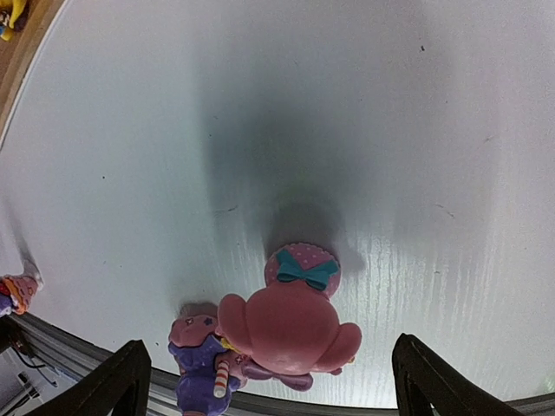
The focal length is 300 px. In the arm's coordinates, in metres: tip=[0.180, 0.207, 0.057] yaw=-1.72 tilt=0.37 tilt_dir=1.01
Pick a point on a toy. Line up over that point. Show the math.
Toy: pixel (288, 328)
Where the gripper would land: (276, 346)
Error right in the picture ≈ 0.002 m
Error up in the picture ≈ 0.005 m
Picture right, in the arm's axes = (cos(yaw), sin(yaw)) = (cos(-1.72), sin(-1.72)) = (-0.149, -0.989)
Picture up, in the arm's axes = (-sin(yaw), cos(yaw)) = (0.989, -0.149)
Move = error right × picture right + error up × picture up = 0.002 × (-0.149, -0.989) + 0.005 × (0.989, -0.149) = (0.005, -0.003) m
Target = tip + move = (0.180, 0.207) + (0.005, -0.003) = (0.185, 0.204) m
Distance to move = √(0.005² + (-0.003)²) = 0.006 m
Lined up to begin with (within 0.02 m)? 0.006 < 0.02, so yes
